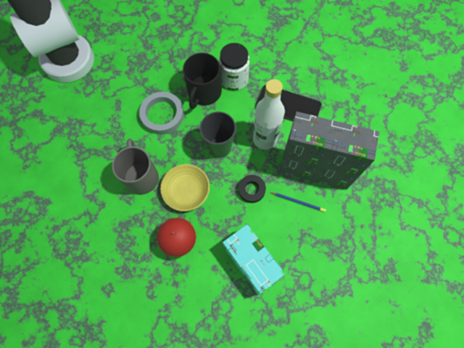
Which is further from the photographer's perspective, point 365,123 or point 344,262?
point 365,123

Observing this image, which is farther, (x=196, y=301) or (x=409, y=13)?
(x=409, y=13)

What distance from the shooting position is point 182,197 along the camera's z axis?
0.874m

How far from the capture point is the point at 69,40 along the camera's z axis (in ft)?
2.897

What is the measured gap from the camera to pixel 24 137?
0.932 m

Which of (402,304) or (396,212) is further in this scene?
(396,212)

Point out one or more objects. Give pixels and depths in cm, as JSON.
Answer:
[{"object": "jar", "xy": [234, 66], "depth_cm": 87.1}, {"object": "cup", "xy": [218, 133], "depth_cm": 90.3}]

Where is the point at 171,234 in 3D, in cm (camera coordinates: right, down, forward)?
(-12.2, 12.2, 77.4)

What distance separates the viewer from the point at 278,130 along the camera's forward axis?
837mm

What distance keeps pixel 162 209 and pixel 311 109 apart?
1.420ft

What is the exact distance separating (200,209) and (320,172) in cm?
28.0

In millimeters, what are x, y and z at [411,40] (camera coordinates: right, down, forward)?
(475, -352, 1012)

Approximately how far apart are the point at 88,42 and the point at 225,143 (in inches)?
20.19

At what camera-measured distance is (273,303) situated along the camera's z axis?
31.54 inches

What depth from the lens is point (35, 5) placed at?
79.9 cm

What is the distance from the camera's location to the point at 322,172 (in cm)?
82.1

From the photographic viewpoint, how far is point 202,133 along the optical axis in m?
0.829

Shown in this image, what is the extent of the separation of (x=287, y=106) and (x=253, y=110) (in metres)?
0.084
